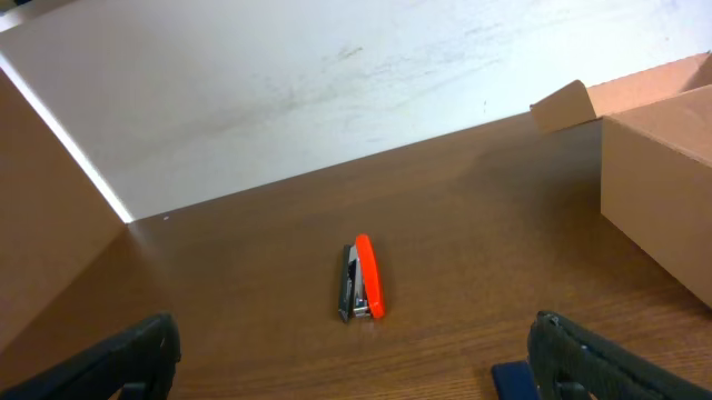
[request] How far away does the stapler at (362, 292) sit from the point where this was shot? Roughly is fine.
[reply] 333 mm from the camera.
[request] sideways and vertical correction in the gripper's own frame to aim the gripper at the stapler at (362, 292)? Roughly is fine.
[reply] The gripper should go 6 mm right and 150 mm down.
